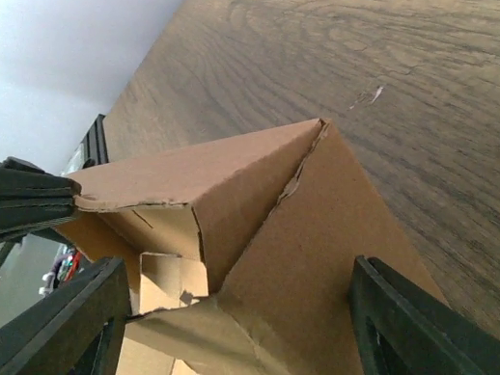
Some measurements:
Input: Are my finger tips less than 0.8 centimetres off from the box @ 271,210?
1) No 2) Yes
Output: 1
